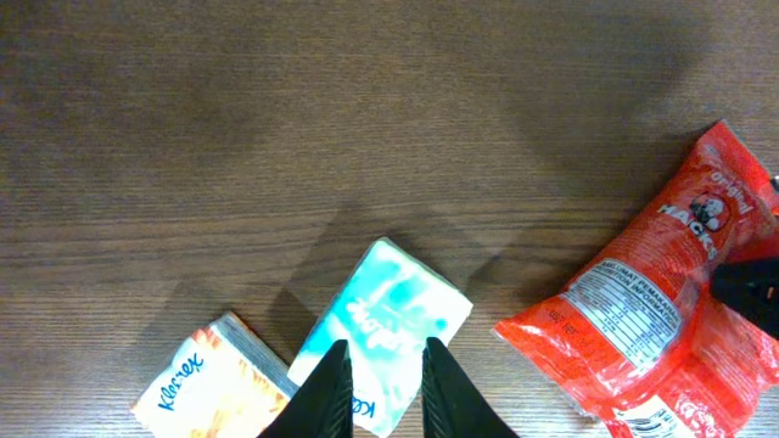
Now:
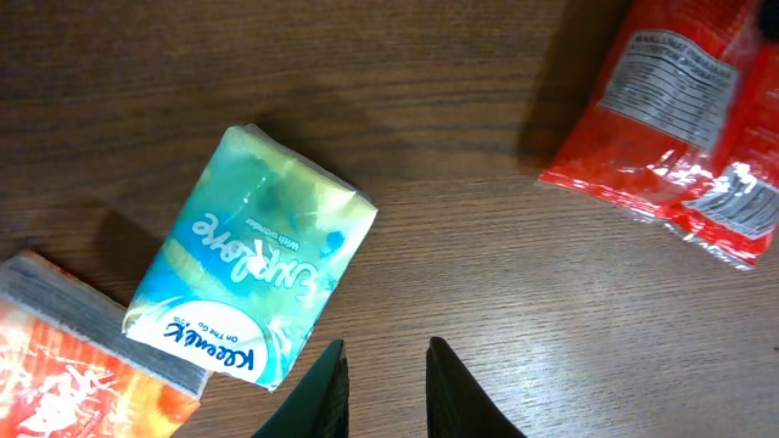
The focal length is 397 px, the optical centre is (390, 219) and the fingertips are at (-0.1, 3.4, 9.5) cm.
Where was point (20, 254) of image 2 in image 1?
[226, 314]
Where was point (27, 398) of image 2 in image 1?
[226, 415]
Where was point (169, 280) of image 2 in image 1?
[325, 342]
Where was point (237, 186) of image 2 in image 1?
[380, 281]
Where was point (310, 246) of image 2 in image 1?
[424, 327]
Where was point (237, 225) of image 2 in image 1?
[375, 308]
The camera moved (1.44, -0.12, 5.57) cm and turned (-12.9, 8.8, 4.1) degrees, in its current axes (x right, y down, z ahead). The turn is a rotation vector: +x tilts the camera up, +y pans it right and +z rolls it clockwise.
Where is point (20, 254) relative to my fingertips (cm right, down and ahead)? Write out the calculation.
Same point in image 1: (226, 314)
Lens distortion: small
Corrected for the turn = (226, 314) rotated by (12.9, -8.8, -4.1) degrees = (160, 241)
Disparity in x = 160 - 20 = 140 px
Pixels from centre = 160 - 390 = -230 px
Depth = (focal length * move right - pixels from centre * move ahead) / disparity = (397 * 1.44 - (-230) * 5.57) / 140 = (571.68 - (-1281.1)) / 140 = 1852.78 / 140 = 13.2 cm
Right of the camera ≈ -12.5 cm
Down from the camera ≈ 1.2 cm
From the fingertips = (right, down, depth) - fingertips = (-12.5, 1.2, 13.2) - (-0.1, 3.4, 9.5) = (-12.4, -2.2, 3.7) cm
If I closed now, would that point be between the fingertips? no
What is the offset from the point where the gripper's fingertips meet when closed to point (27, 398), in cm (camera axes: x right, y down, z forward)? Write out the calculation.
Same point in image 1: (226, 415)
Lens distortion: small
Corrected for the turn = (226, 415) rotated by (12.9, -8.8, -4.1) degrees = (179, 336)
Disparity in x = 179 - 27 = 152 px
Pixels from centre = 179 - 390 = -211 px
Depth = (focal length * move right - pixels from centre * move ahead) / disparity = (397 * 1.44 - (-211) * 5.57) / 152 = (571.68 - (-1175.27)) / 152 = 1746.95 / 152 = 11.5 cm
Right of the camera = (x - centre x) * depth / focal length = (27 - 390) * 11.5 / 397 = -10.5 cm
Down from the camera = (y - centre y) * depth / focal length = (398 - 219) * 11.5 / 397 = 5.2 cm
From the fingertips = (right, down, depth) - fingertips = (-10.5, 5.2, 11.5) - (-0.1, 3.4, 9.5) = (-10.4, 1.8, 2.0) cm
If I closed now, would that point be between the fingertips? no
